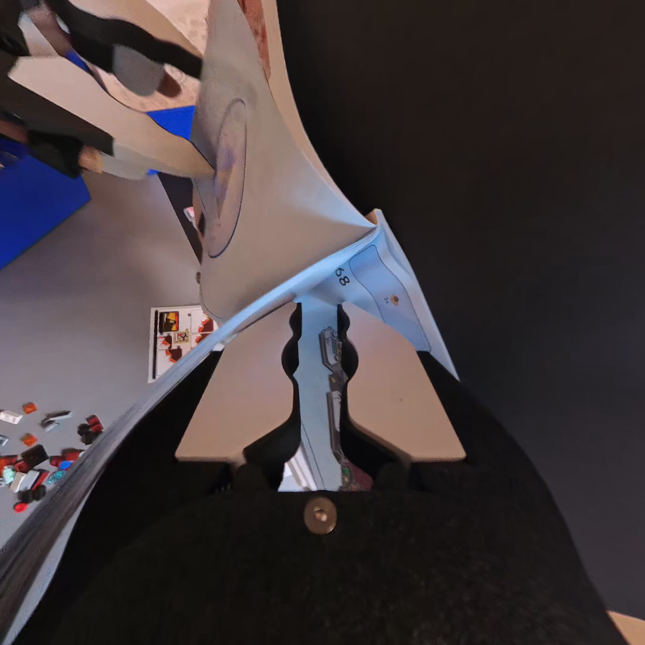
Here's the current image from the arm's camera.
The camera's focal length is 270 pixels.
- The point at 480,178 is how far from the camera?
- 0.092 meters.
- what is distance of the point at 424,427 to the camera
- 0.069 meters.
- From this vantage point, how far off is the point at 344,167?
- 0.120 meters.
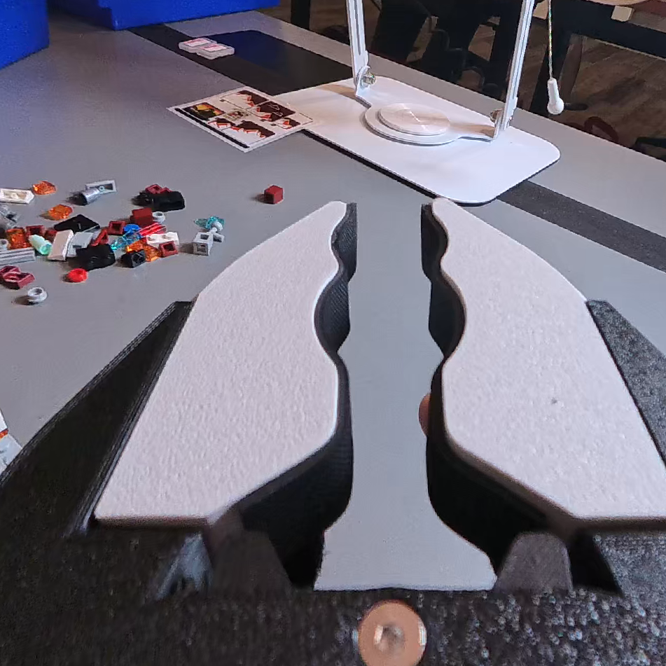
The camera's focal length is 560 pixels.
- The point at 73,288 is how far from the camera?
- 0.286 meters.
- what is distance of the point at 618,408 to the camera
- 0.075 meters.
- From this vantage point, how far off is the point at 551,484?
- 0.068 meters.
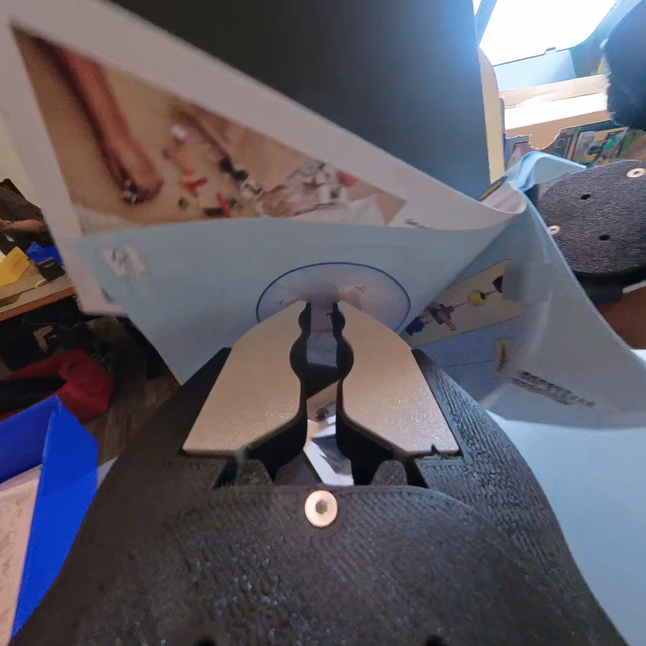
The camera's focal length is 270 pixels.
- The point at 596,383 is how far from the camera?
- 0.131 meters.
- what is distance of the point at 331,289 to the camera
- 0.129 meters.
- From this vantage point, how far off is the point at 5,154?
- 2.686 meters.
